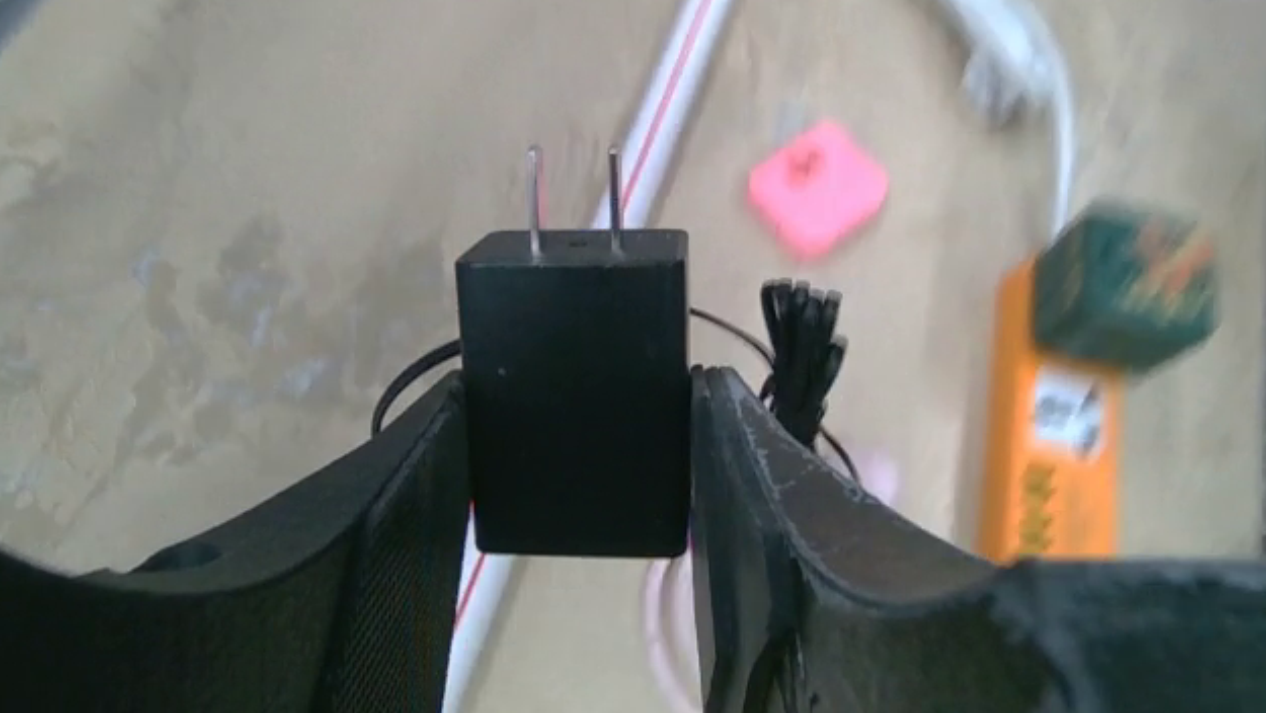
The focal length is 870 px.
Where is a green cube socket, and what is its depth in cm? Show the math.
Pixel: (1121, 310)
Edge pixels: (1110, 365), (1144, 208)
Span in pixels = sqrt((1144 - 1110)**2 + (365 - 208)**2) = 161 px
True span ~ 7.2 cm
Distance = focal length * true span / span in pixels = 870 * 7.2 / 161 = 38.9 cm
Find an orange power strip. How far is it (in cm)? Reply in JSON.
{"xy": [1056, 400], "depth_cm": 40.3}
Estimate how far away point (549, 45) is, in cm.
49.8
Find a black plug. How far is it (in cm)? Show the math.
Pixel: (574, 294)
Edge pixels: (462, 356), (687, 351)
Span in pixels = sqrt((687 - 462)**2 + (356 - 351)**2) = 225 px
True span ~ 3.2 cm
Distance = focal length * true span / span in pixels = 870 * 3.2 / 225 = 12.4 cm
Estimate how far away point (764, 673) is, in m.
0.077
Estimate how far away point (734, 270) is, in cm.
45.5
